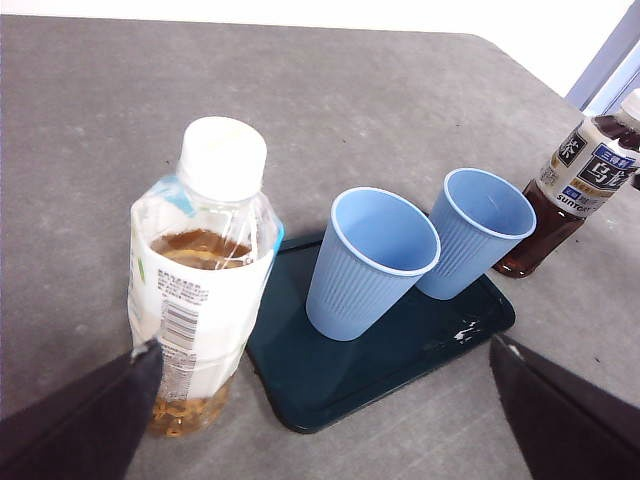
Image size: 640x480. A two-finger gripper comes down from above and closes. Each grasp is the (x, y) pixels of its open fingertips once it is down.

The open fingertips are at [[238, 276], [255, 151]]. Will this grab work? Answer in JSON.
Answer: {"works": true}

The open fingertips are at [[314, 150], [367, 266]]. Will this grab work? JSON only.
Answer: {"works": false, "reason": "misses"}

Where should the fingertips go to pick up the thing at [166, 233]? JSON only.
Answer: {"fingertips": [[114, 204], [305, 209]]}

